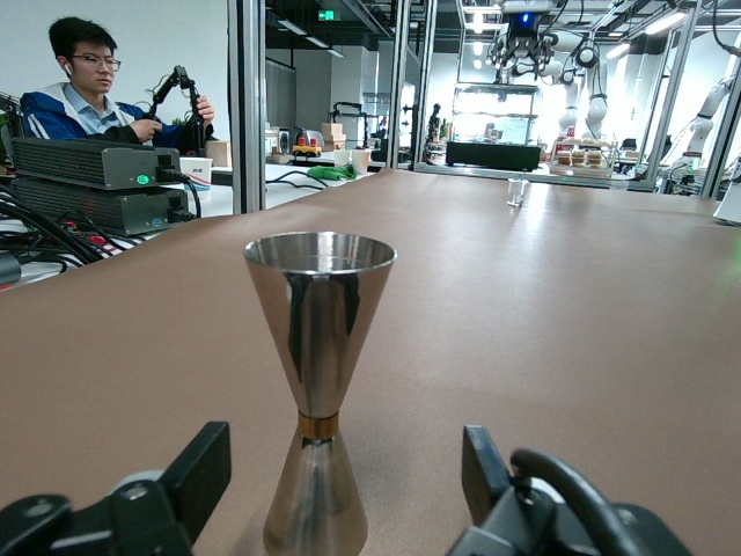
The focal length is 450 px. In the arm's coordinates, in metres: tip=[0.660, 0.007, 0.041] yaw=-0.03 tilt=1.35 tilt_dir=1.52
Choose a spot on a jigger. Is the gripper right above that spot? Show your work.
Jigger: at (317, 382)
Spot straight below the gripper: (345, 452)
Offset right in the image ≈ -0.009 m
Offset up in the image ≈ -0.008 m, after correcting for the viewing angle (in raw pixels, the point is above the landing spot)
Image right, in the arm's axes = (cos(yaw), sin(yaw)) = (cos(-0.03), sin(-0.03)) = (1.000, -0.030)
Image up, in the arm's axes = (-sin(yaw), cos(yaw)) = (0.030, 1.000)
Move = offset right × image right + offset up × image up = -0.009 × (1.000, -0.030) + (-0.008) × (0.030, 1.000) = (-0.009, -0.008) m
New position = tip + move = (0.660, 0.007) + (-0.009, -0.008) = (0.651, -0.001) m
Distance to move = √((-0.009)² + (-0.008)²) = 0.012 m
Lined up (within 0.02 m)? 0.012 < 0.02, so yes
